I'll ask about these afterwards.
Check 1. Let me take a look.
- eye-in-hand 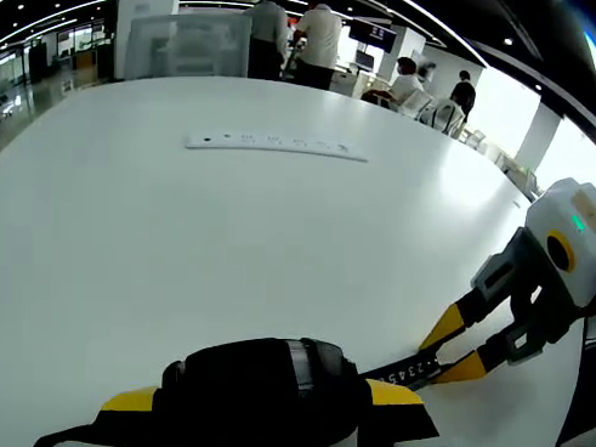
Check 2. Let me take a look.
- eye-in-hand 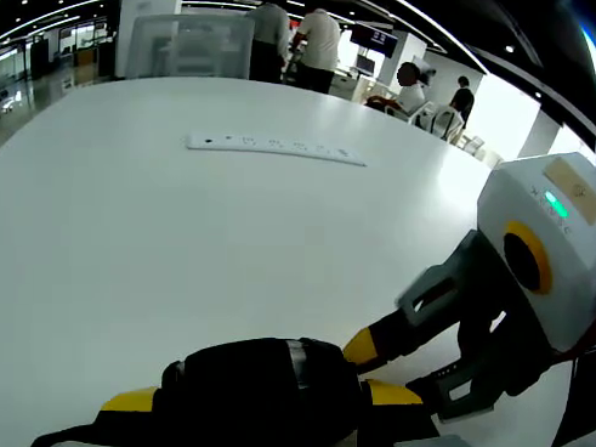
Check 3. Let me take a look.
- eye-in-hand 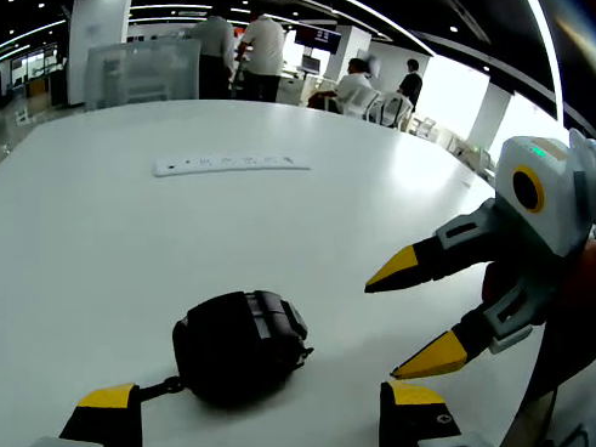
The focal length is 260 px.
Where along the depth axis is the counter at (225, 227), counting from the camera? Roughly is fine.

roughly 0.30 metres

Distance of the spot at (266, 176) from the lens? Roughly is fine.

roughly 0.43 metres

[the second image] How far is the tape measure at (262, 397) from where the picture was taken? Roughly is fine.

roughly 0.06 metres

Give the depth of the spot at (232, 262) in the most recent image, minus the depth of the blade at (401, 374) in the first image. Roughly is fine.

0.11 metres

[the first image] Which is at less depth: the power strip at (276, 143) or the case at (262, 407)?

the case

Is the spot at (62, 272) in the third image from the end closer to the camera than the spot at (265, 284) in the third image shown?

yes

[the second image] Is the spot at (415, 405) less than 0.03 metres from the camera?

no

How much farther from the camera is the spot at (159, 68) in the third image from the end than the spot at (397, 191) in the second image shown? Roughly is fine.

0.35 metres

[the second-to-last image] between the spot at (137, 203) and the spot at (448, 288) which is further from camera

the spot at (137, 203)

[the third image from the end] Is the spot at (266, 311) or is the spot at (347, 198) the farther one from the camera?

the spot at (347, 198)

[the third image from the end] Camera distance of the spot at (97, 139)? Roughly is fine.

roughly 0.30 metres

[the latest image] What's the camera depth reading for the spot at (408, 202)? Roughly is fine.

roughly 0.52 metres

